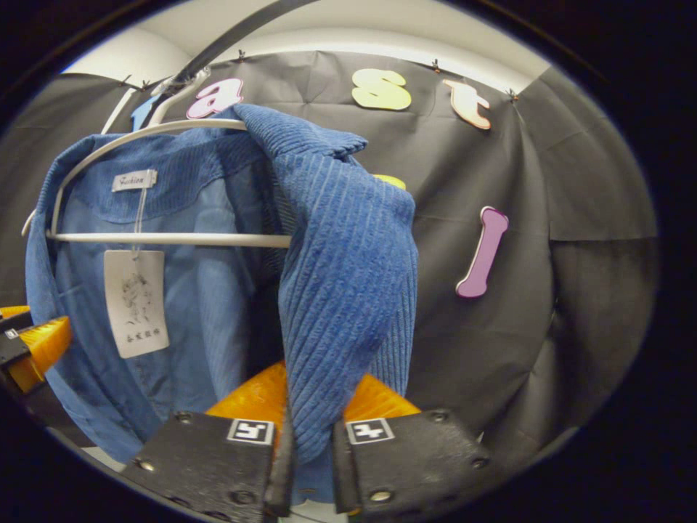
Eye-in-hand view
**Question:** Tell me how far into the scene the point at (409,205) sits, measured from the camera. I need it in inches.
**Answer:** 3.9in

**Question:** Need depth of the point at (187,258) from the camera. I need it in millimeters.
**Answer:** 141mm

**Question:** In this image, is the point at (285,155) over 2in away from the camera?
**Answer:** yes

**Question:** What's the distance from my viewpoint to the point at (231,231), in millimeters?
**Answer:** 128mm

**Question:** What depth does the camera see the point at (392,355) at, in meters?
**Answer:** 0.111m

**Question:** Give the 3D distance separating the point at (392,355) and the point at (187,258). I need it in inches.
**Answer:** 6.1in

